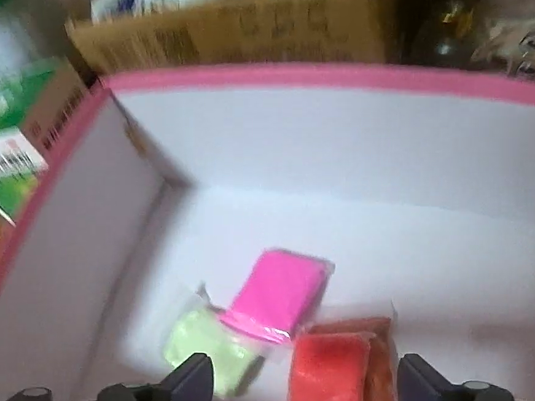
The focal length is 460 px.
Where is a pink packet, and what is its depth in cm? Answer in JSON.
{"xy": [283, 284], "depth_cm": 24.6}
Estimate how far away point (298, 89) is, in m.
0.206
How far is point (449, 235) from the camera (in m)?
0.245
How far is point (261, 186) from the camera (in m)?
0.283
